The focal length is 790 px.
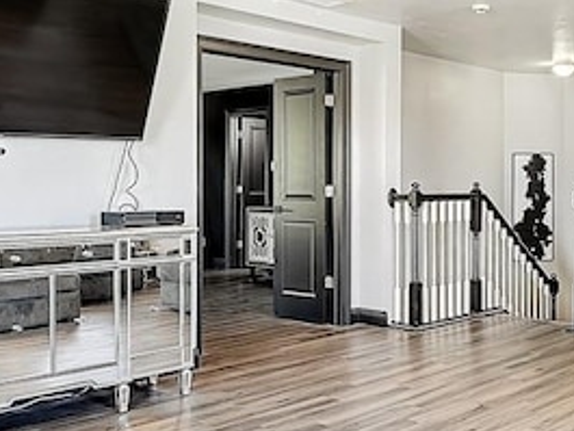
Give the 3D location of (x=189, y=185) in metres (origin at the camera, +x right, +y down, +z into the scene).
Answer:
(-0.61, -0.21, 5.40)

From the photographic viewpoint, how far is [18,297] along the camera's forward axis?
4.25 metres

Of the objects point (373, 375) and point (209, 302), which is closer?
point (373, 375)

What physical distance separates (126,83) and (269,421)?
6.97 ft

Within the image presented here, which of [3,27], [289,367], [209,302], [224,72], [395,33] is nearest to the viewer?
[3,27]

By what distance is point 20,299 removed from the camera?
4.26 meters

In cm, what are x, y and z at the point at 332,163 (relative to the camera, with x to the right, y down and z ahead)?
(41, -45, 686)

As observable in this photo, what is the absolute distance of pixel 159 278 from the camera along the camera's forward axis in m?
4.80

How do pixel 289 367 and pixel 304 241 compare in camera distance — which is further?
pixel 304 241

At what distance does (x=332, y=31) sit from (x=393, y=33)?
708mm

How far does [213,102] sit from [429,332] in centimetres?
585

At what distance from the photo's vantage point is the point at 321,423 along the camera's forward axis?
4.17 metres

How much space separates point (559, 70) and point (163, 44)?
4.34 m

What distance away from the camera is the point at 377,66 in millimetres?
6739

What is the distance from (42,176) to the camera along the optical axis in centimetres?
480

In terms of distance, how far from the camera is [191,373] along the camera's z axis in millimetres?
5132

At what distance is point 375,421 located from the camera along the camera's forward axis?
4149 mm

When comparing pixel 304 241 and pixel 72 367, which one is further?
pixel 304 241

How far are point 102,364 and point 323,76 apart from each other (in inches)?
131

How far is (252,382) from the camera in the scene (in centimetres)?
512

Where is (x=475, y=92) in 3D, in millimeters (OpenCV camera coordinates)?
(2283, -1506, 9289)

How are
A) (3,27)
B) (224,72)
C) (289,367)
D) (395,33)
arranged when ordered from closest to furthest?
(3,27) → (289,367) → (395,33) → (224,72)

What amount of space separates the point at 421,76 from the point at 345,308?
3.14m
